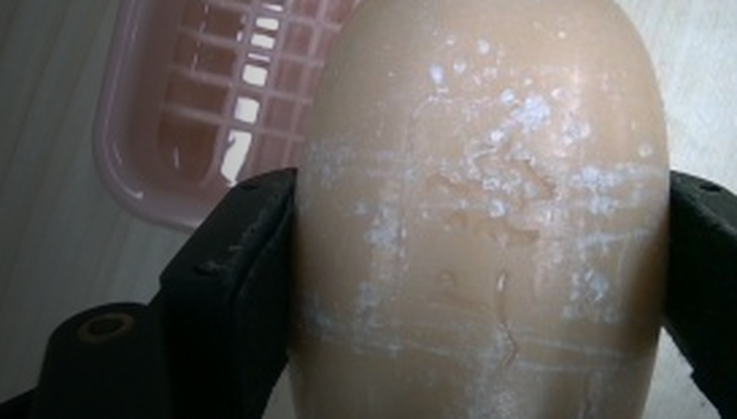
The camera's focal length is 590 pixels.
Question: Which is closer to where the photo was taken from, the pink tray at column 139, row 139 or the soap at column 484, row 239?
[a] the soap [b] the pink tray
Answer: a

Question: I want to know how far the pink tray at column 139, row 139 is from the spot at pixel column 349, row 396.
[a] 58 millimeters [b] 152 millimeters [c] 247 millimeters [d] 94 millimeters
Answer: d

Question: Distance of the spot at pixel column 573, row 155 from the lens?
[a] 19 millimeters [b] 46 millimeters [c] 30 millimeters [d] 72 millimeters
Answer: d

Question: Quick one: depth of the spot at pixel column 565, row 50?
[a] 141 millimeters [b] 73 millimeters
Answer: b

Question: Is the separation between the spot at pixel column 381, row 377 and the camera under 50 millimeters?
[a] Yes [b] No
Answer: b

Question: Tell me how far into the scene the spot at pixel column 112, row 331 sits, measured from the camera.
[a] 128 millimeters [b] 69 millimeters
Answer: b

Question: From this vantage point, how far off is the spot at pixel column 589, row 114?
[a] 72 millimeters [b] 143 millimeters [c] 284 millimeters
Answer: a

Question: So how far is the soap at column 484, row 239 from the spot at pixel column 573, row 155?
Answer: 15 millimeters

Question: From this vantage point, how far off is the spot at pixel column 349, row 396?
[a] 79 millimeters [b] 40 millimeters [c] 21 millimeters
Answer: a

